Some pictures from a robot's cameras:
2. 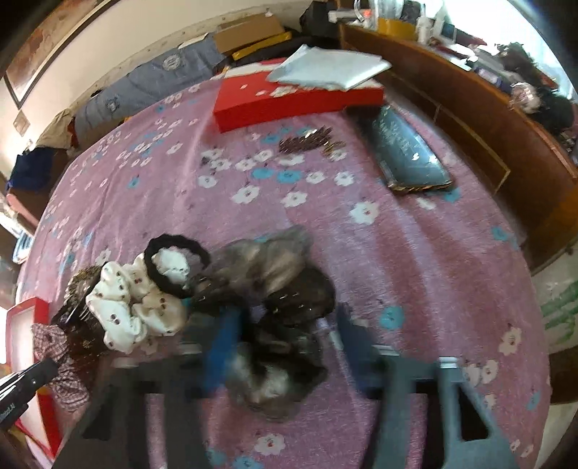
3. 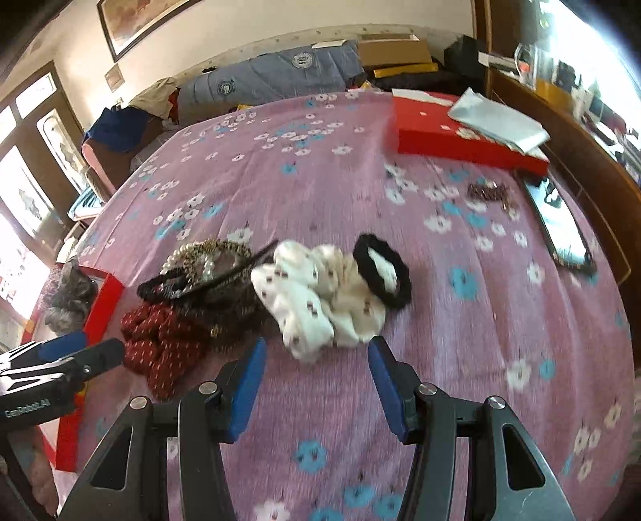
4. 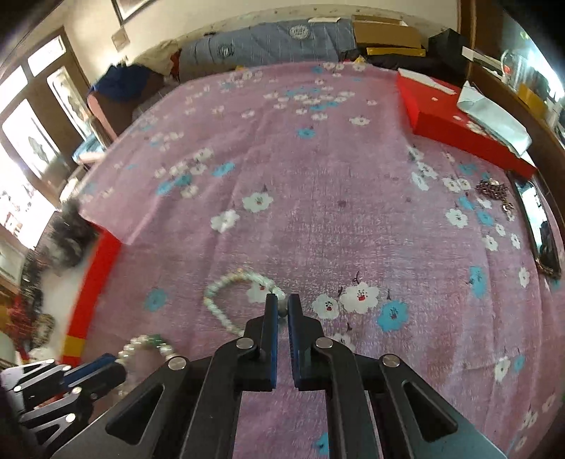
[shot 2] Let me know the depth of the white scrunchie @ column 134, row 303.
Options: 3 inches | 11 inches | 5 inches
5 inches
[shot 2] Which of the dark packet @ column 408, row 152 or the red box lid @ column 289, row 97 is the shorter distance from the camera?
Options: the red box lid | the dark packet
the dark packet
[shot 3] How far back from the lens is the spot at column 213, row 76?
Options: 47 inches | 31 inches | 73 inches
47 inches
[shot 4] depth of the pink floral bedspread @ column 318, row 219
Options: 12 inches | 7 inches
7 inches
